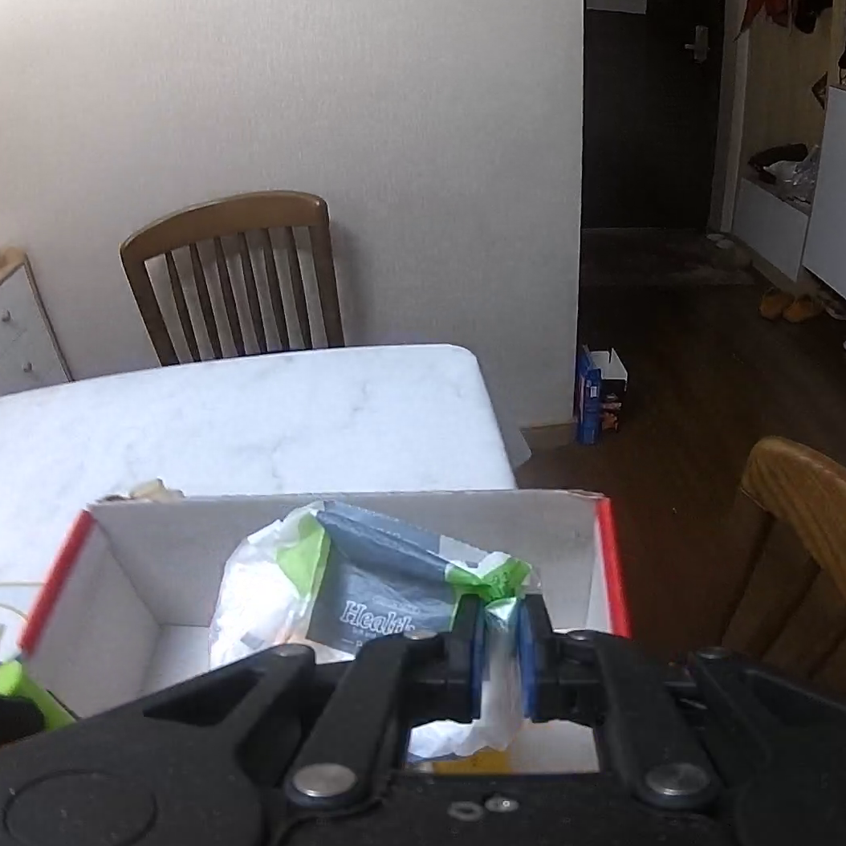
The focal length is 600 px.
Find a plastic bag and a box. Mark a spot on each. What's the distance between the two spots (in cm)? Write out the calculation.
Plastic bag: pixel (331, 578), depth ≈ 16.1 cm
Box: pixel (603, 375), depth ≈ 153.2 cm
Difference in the image plane ≈ 41.0 cm
Depth difference = 153.2 - 16.1 = 137.1 cm
Distance = sqrt(difference in the image plane^2 + depth difference^2) = sqrt(41.0^2 + 137.1^2) = 143.1 cm
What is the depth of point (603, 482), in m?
1.537
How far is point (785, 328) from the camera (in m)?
2.175
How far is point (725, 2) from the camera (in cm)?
205.5
